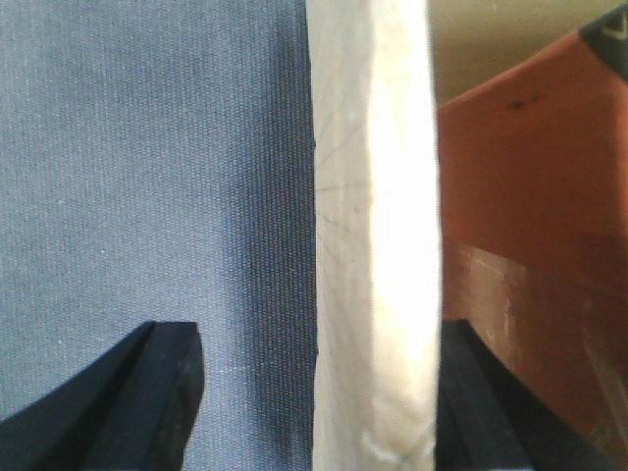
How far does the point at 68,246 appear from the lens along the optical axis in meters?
0.235

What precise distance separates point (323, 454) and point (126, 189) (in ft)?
0.517

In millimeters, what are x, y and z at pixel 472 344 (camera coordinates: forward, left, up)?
(96, -33, -26)

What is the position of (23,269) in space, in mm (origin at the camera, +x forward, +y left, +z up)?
(234, 133, -27)

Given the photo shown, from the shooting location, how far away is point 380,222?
0.236ft

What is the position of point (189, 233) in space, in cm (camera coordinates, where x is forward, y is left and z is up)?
(23.8, 5.5, -1.0)

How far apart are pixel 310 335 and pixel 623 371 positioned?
0.151 metres

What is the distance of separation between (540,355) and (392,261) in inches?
4.48

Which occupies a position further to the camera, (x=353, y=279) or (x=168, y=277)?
(x=168, y=277)

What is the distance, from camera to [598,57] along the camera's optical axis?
95 mm

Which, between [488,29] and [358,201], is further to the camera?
[488,29]

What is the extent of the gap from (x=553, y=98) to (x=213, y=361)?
0.625 feet

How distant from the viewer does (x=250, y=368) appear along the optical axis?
24.0cm

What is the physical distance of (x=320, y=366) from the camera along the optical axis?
0.164 meters

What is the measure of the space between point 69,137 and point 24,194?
0.112ft

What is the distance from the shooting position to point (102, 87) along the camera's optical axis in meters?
0.234

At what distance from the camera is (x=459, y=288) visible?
0.207 meters

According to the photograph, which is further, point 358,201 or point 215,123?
point 215,123

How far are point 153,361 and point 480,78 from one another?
0.188 metres

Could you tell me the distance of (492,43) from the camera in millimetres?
220

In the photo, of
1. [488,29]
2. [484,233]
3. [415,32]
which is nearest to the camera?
[415,32]

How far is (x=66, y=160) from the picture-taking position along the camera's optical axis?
0.767ft

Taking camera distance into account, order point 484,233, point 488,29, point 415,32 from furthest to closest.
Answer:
point 488,29 → point 484,233 → point 415,32
